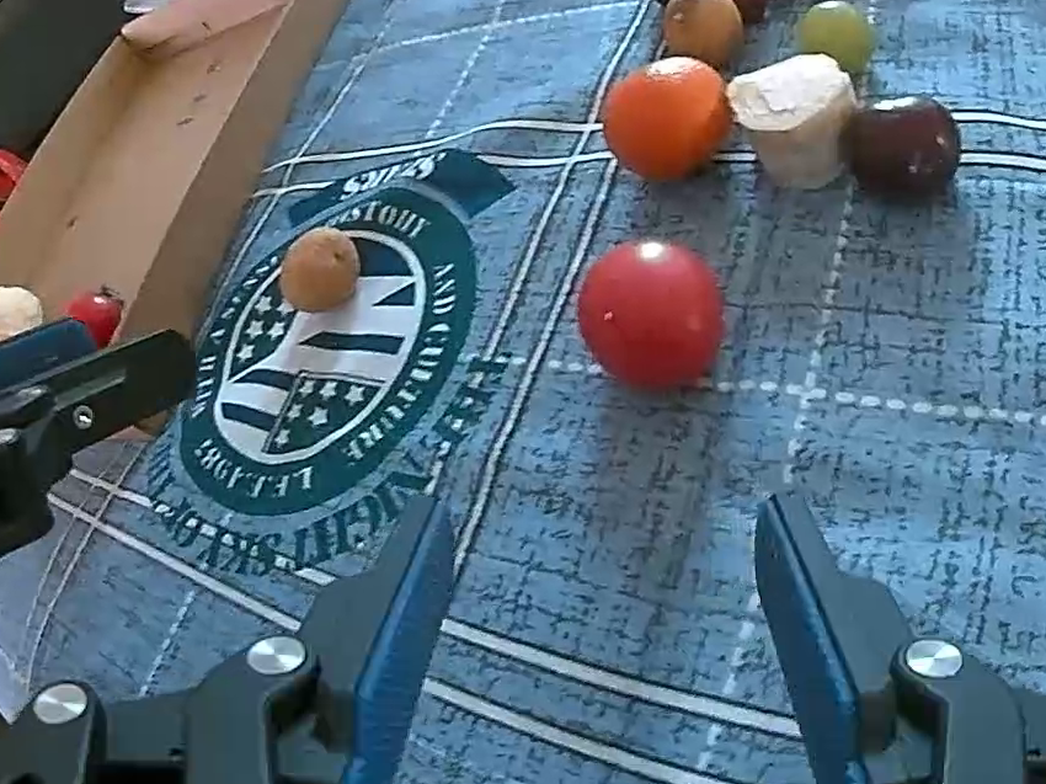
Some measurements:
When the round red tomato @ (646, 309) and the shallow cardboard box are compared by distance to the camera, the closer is the round red tomato.
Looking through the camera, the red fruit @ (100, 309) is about 0.260 m away.
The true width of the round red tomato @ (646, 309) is 0.032 m.
